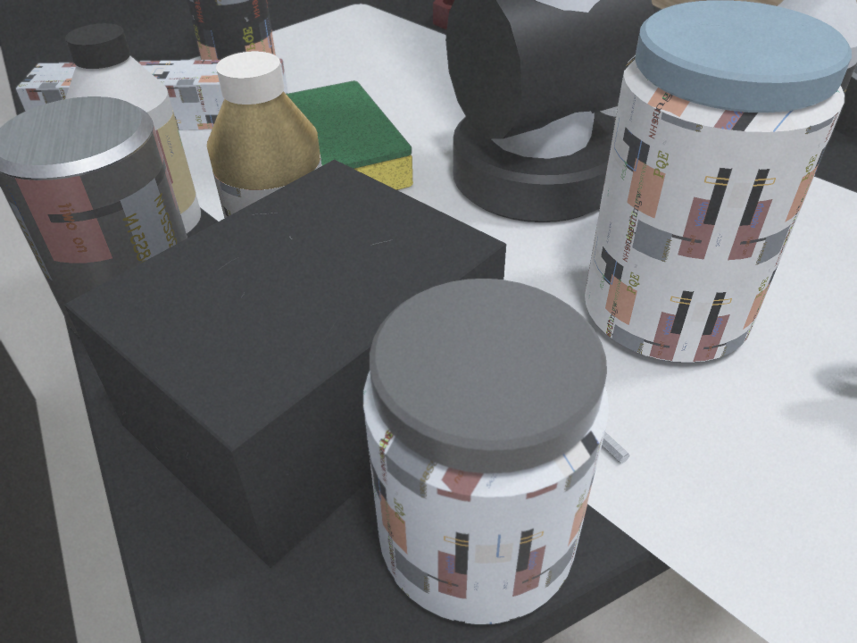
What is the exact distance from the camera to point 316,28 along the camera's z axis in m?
0.709

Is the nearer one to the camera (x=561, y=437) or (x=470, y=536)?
(x=561, y=437)

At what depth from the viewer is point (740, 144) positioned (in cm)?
27.9

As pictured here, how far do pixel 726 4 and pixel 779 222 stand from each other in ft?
0.328

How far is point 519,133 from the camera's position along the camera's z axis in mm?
432

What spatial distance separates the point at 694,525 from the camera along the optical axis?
0.301 m

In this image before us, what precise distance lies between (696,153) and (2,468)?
0.993m

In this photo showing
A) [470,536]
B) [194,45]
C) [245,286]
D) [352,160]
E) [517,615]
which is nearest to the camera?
[470,536]

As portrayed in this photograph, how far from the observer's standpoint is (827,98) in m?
0.278

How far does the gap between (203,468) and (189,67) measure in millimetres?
389

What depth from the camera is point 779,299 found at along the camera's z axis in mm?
404

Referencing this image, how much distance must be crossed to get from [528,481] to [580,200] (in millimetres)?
279

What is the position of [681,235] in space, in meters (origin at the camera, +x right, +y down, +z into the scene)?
(0.111, -0.038, 0.313)

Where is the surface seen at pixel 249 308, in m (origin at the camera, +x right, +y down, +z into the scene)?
(-0.072, -0.005, 0.286)

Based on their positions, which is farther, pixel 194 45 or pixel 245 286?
pixel 194 45

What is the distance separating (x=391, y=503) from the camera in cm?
23.8

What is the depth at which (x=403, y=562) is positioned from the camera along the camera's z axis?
0.259m

